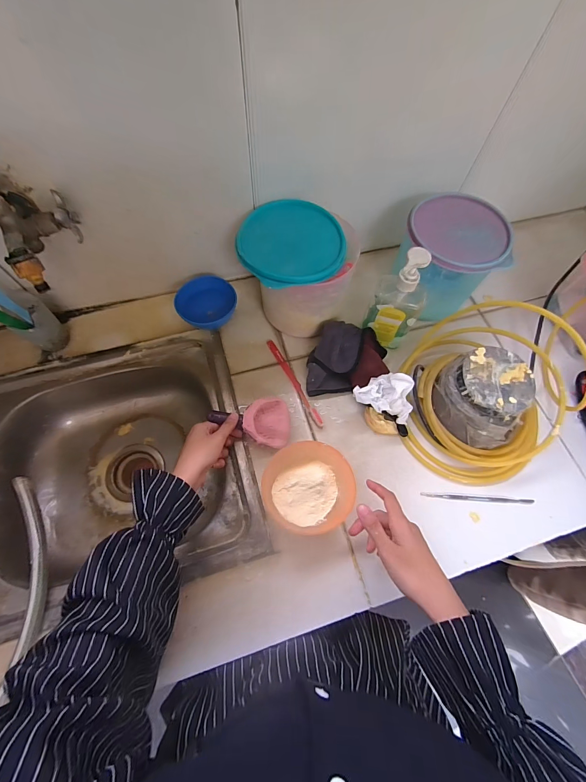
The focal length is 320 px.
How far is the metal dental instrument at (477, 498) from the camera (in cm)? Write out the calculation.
Edges: (420, 494), (534, 503)
True size parallel to the image plane ≈ 17.6 cm
Size in the image = √((534 - 420)² + (503 - 494)²) = 114 px
Distance = focal length × true size / size in the image = 320 × 17.6 / 114 = 49.4 cm
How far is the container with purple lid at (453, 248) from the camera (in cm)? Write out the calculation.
Edges: (438, 194), (438, 321)
True size parallel to the image plane ≈ 22.6 cm
Size in the image = 321 - 194 = 127 px
Distance = focal length × true size / size in the image = 320 × 22.6 / 127 = 56.9 cm
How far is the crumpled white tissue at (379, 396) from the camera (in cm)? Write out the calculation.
Edges: (352, 391), (411, 391)
True size parallel to the image plane ≈ 9.4 cm
Size in the image = 411 - 352 = 59 px
Distance = focal length × true size / size in the image = 320 × 9.4 / 59 = 51.0 cm
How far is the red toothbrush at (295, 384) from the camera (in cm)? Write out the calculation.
Edges: (268, 340), (322, 428)
True size parallel to the image plane ≈ 18.1 cm
Size in the image = √((322 - 268)² + (428 - 340)²) = 103 px
Distance = focal length × true size / size in the image = 320 × 18.1 / 103 = 56.2 cm
